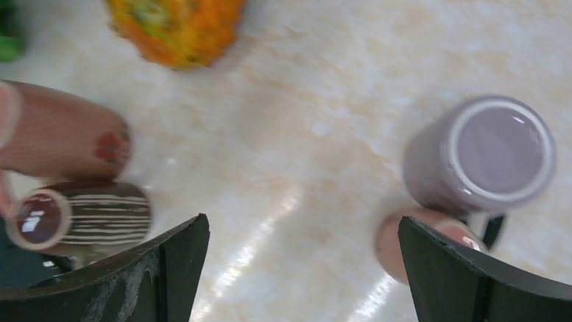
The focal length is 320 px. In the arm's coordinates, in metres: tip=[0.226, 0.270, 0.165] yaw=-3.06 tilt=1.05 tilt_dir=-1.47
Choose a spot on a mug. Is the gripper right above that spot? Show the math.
Mug: at (65, 143)
Going straight down, the gripper lands at: (309, 230)
Error right in the picture ≈ -0.188 m
Error up in the picture ≈ 0.062 m
Picture right, in the arm's axes = (cos(yaw), sin(yaw)) = (cos(-3.06), sin(-3.06)) = (-0.997, -0.082)
Picture up, in the arm's axes = (-sin(yaw), cos(yaw)) = (0.082, -0.997)
Move = error right × picture right + error up × picture up = -0.188 × (-0.997, -0.082) + 0.062 × (0.082, -0.997) = (0.193, -0.046) m
New position = tip + move = (0.226, 0.270) + (0.193, -0.046) = (0.419, 0.224) m
Distance to move = √(0.193² + (-0.046)²) = 0.198 m
Lined up (within 0.02 m)? 0.198 ≥ 0.02, so no
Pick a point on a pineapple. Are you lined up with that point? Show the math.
Pineapple: at (180, 31)
Going straight down, the gripper lands at: (309, 230)
Error right in the picture ≈ -0.098 m
Error up in the picture ≈ 0.144 m
Picture right, in the arm's axes = (cos(yaw), sin(yaw)) = (cos(-3.06), sin(-3.06)) = (-0.997, -0.082)
Picture up, in the arm's axes = (-sin(yaw), cos(yaw)) = (0.082, -0.997)
Move = error right × picture right + error up × picture up = -0.098 × (-0.997, -0.082) + 0.144 × (0.082, -0.997) = (0.110, -0.136) m
New position = tip + move = (0.226, 0.270) + (0.110, -0.136) = (0.336, 0.134) m
Distance to move = √(0.110² + (-0.136)²) = 0.175 m
Lined up (within 0.02 m)? 0.175 ≥ 0.02, so no
